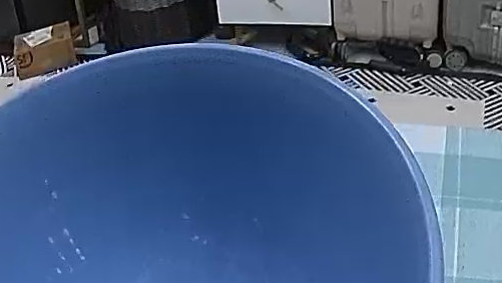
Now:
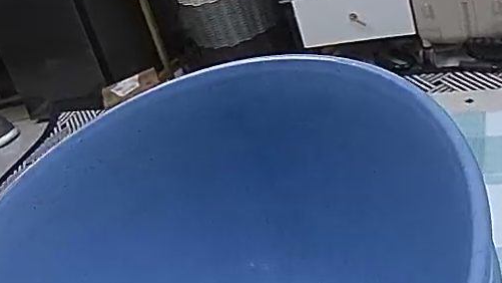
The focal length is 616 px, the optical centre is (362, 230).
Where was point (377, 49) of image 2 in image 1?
[290, 35]
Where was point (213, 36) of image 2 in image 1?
out of view
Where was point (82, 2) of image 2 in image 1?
out of view
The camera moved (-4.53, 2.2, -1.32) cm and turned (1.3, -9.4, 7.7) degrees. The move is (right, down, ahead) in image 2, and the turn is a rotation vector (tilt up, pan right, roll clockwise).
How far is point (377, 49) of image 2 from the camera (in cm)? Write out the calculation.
Match in image 1: (290, 35)
Lens distortion: too large to triangulate
Depth ≈ 209.4 cm
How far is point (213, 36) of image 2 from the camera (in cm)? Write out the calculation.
Match in image 1: out of view, so can't triangulate
Depth ≈ 216.8 cm
